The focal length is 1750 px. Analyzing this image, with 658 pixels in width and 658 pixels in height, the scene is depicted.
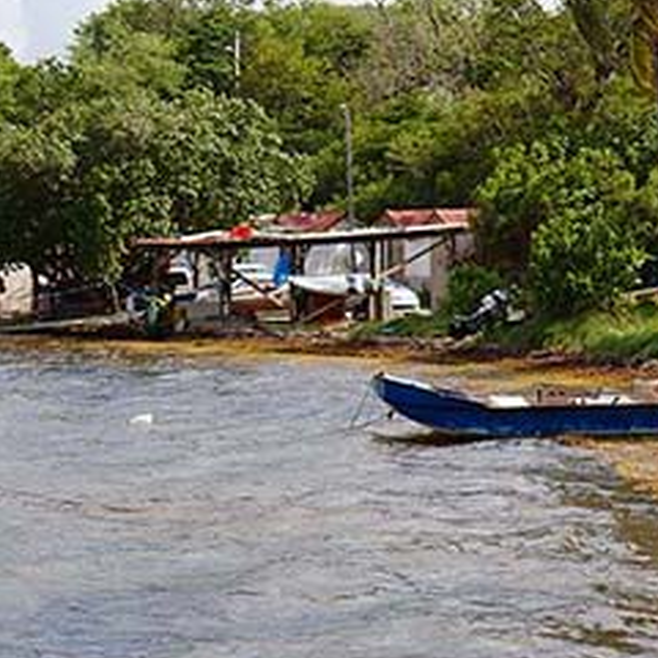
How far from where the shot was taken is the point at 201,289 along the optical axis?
48.7 m

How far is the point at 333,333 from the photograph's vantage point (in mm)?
41934

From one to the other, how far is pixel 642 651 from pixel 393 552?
4.26 meters

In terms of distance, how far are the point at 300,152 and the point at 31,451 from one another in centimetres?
4089

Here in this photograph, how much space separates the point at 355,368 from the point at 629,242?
586 cm

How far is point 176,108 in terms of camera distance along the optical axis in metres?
51.1

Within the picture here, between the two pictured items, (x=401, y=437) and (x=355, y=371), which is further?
(x=355, y=371)

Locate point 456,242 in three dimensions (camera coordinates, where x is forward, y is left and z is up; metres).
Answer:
(43.86, -3.19, 2.17)

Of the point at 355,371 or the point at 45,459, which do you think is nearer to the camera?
the point at 45,459

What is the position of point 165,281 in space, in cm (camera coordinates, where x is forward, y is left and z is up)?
(4977, 464, 137)

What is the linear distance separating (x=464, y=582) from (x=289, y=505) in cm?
459

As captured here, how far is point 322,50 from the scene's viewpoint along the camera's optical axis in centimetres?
7479

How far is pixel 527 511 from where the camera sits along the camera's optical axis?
18177 millimetres

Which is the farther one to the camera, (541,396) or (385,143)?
(385,143)

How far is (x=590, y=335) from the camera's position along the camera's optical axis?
3295 cm

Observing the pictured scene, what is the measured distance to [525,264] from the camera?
37.3m

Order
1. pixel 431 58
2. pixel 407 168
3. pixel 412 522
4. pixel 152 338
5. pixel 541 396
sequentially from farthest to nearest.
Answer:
1. pixel 431 58
2. pixel 407 168
3. pixel 152 338
4. pixel 541 396
5. pixel 412 522

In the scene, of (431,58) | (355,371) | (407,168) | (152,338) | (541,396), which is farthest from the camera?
(431,58)

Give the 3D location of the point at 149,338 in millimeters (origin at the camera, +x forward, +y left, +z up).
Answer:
(45135, 4626, -238)

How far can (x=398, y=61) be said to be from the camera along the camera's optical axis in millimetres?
65045

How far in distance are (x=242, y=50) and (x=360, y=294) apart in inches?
1249

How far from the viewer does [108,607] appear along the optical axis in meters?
14.6

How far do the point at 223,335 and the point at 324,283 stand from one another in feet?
9.48
